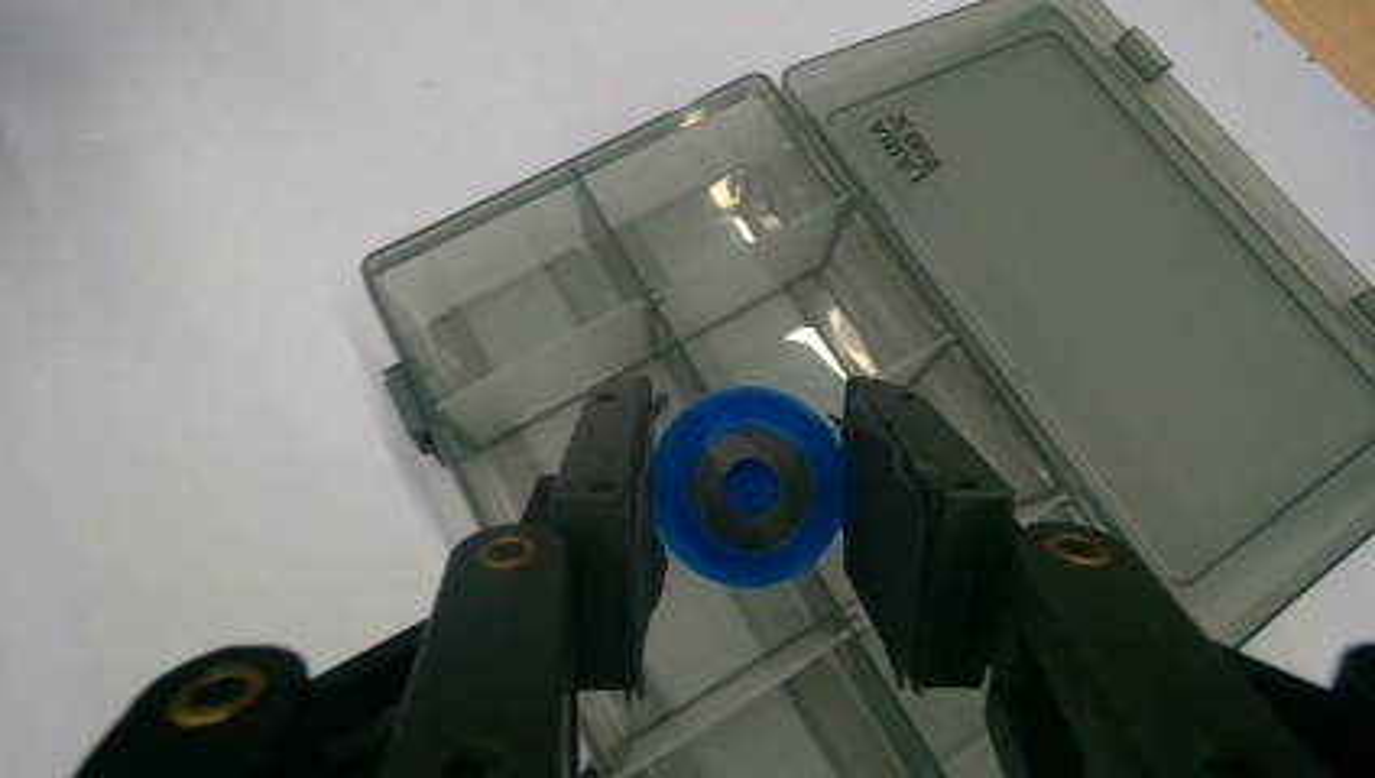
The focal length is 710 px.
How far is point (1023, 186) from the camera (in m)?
0.237
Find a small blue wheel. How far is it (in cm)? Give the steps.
Location: (715, 542)
Edges: (750, 387), (750, 588)
Size in pixels = 588 - 387 = 201 px
True size: about 2.6 cm
Distance from the camera = focal length * true size / size in pixels = 710 * 2.6 / 201 = 9.2 cm
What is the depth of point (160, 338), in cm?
22.8
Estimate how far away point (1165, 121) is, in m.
0.246
